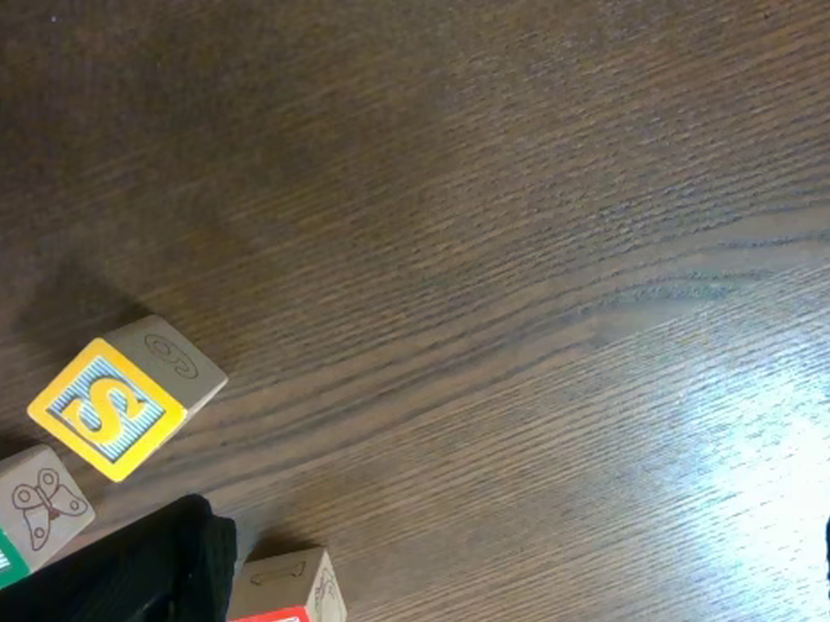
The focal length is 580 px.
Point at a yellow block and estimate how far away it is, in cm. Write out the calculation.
Pixel: (102, 408)
Edges: (63, 372), (152, 451)
Apparent size = sqrt((152 - 63)**2 + (451 - 372)**2) = 119 px
Physical size ~ 3.1 cm
Distance from the camera = focal length * physical size / apparent size = 580 * 3.1 / 119 = 15.1 cm
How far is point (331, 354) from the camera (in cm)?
18.7
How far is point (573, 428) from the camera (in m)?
0.200
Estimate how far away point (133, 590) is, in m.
0.071
